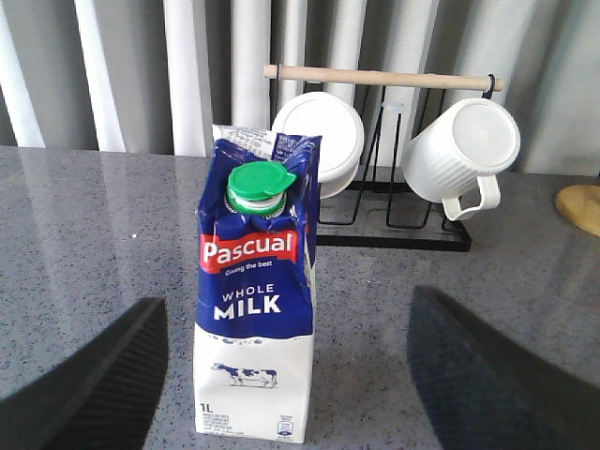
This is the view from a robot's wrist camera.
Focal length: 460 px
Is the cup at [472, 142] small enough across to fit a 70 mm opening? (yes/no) no
